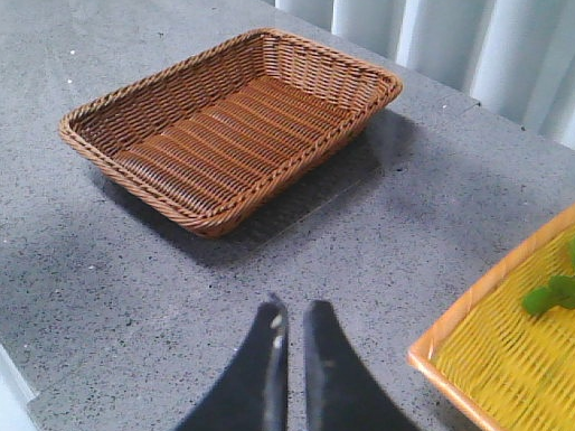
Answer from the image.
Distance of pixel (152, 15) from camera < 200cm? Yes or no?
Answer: yes
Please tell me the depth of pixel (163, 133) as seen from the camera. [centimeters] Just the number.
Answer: 66.1
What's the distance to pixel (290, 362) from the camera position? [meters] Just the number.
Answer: 0.102
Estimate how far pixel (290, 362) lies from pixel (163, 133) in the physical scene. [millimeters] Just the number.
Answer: 592
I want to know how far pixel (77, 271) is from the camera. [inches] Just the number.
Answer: 20.4
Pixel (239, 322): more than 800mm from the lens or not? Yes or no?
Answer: no
